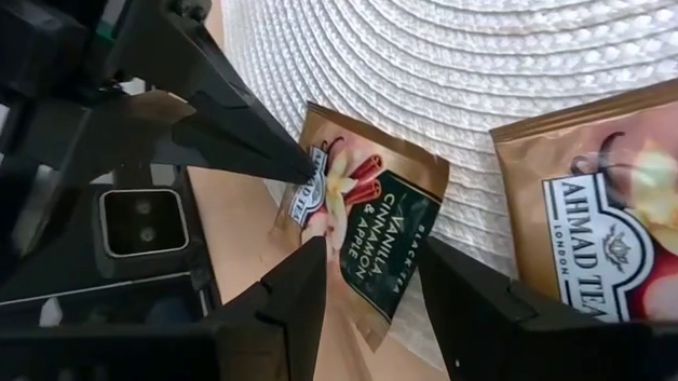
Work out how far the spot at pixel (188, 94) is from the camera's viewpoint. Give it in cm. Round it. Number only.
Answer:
12
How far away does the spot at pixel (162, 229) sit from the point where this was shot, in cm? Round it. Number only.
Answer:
20
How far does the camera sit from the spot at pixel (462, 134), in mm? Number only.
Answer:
97
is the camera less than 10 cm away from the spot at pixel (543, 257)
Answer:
yes
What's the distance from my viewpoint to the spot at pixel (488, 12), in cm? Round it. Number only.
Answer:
9
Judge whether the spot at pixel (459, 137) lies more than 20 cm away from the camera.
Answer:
no
